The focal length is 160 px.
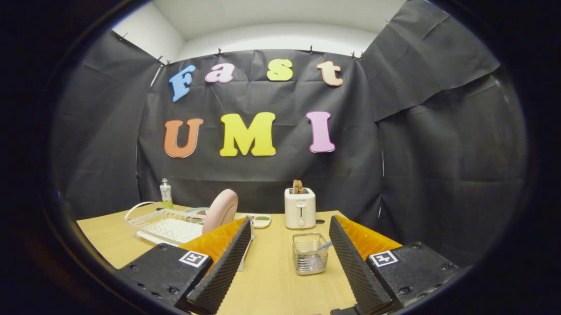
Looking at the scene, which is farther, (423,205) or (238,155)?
(238,155)

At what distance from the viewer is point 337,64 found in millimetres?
1009

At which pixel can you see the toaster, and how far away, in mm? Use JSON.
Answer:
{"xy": [300, 207], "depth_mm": 561}

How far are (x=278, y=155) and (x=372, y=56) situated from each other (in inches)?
43.78

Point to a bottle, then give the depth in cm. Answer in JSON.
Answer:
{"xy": [166, 193], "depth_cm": 61.9}

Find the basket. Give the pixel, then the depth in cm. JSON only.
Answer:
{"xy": [310, 254], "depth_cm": 27.3}

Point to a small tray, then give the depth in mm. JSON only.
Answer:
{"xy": [260, 220], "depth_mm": 642}

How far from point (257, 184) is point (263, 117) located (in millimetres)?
462

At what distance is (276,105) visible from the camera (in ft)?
3.179

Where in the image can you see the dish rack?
(165,226)

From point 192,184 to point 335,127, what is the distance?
98.1 cm

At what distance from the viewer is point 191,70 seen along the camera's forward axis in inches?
37.20

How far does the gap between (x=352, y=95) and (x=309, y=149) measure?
1.830 feet

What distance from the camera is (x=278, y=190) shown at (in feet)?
2.956

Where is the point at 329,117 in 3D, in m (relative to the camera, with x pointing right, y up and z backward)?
(0.312, 0.295, -0.963)

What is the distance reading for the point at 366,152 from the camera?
919 mm

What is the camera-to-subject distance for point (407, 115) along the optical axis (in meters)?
0.631

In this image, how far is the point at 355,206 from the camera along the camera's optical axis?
2.933 ft

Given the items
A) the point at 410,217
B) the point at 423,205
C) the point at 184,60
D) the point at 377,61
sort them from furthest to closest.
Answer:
1. the point at 184,60
2. the point at 377,61
3. the point at 410,217
4. the point at 423,205

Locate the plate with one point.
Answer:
(221,210)

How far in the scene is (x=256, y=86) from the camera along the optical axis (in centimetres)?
97.1

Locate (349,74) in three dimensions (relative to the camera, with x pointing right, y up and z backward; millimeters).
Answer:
(507, 725, -978)

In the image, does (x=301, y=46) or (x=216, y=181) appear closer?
(x=216, y=181)
